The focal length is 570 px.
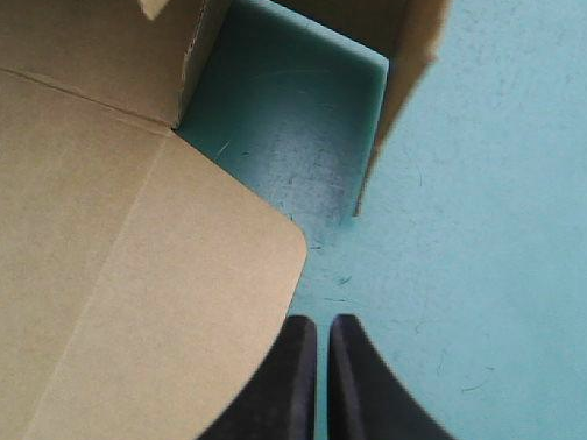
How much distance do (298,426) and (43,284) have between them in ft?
0.85

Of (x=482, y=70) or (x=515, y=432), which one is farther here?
(x=482, y=70)

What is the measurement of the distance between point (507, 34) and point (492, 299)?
0.539 feet

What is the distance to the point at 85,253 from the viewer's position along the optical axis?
1.018 feet

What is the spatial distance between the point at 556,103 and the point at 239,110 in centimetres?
18.9

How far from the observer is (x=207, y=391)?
0.29m

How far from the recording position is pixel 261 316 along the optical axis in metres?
0.30

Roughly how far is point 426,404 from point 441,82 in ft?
0.60

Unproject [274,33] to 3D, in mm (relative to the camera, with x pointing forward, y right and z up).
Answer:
(347, -12, 113)

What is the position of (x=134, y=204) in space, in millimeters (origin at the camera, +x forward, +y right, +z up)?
(318, -87, 9)

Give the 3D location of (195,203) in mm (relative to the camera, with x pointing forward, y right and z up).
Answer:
(319, -54, 9)

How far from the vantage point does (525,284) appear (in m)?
0.31

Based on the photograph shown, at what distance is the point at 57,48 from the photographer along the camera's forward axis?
13.36 inches

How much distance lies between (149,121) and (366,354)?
26.1 centimetres

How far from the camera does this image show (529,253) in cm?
31.7

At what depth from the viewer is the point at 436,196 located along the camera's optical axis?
1.062ft

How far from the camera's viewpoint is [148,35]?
342 millimetres

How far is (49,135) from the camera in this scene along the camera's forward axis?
326mm

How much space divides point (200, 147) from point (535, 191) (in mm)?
192
